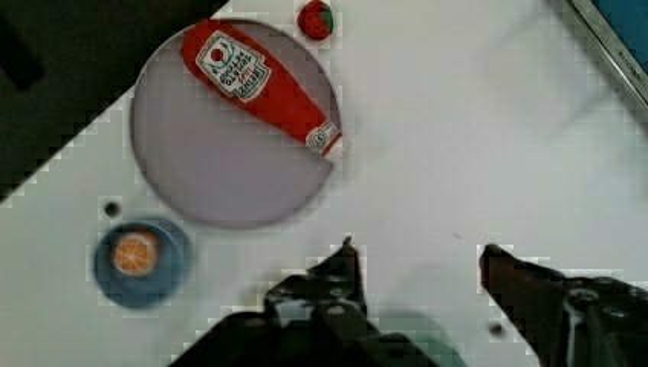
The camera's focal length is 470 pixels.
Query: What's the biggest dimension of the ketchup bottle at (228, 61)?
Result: 21.7 centimetres or so.
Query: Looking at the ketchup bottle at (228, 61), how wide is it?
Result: Something like 6.5 centimetres.
